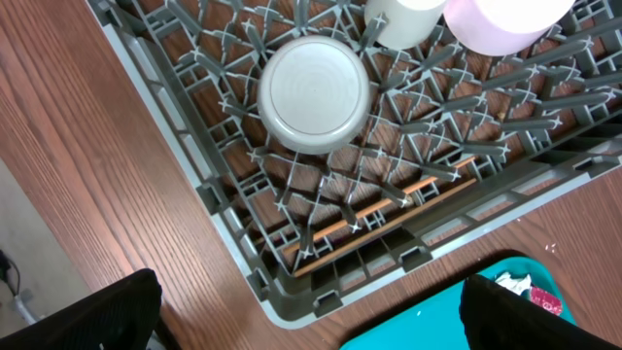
1. Would you say the grey dish rack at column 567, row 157 is less than 30 inches from the gripper's fingertips? Write 1 for yes and 0 for no.
1
